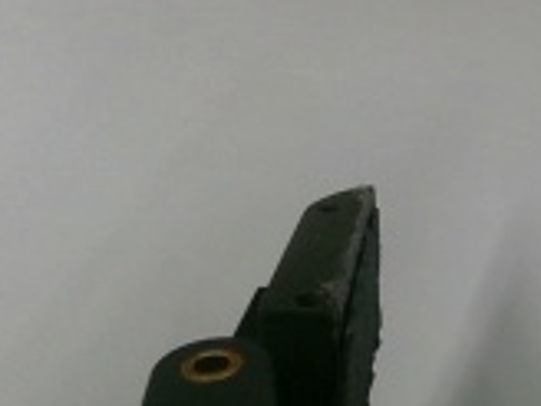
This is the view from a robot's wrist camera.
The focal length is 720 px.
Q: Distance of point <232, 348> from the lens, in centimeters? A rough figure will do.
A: 7 centimeters
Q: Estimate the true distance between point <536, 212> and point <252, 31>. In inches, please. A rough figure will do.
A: 4 inches
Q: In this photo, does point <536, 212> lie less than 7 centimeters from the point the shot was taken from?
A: no
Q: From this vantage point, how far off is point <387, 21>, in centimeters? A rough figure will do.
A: 20 centimeters
